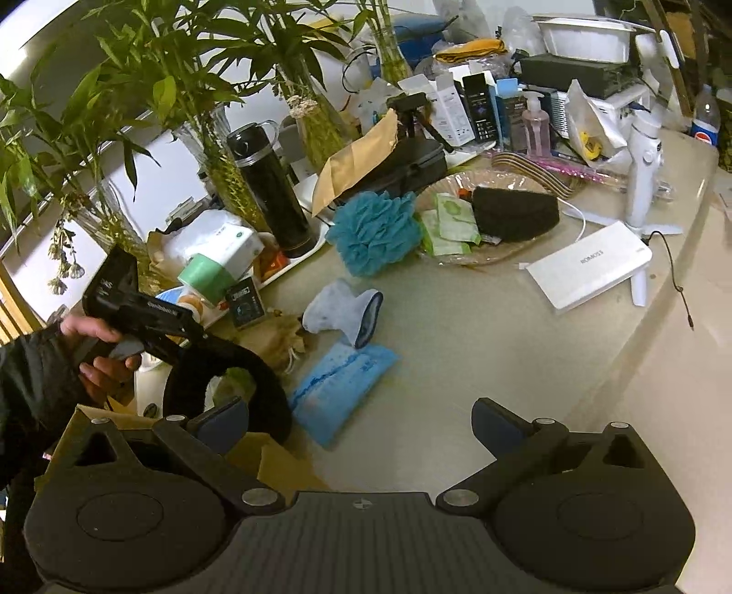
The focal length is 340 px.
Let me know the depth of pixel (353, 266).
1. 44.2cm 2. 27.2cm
1.
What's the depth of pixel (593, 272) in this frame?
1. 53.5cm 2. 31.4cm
2.
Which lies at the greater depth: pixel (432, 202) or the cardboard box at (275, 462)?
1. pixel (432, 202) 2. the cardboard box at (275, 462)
1.
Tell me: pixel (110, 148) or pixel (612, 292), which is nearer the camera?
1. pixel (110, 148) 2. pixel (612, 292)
2.
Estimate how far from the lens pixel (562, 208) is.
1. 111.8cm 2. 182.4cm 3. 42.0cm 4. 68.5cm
3.
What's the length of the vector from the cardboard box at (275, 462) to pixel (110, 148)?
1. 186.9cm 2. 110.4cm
2.
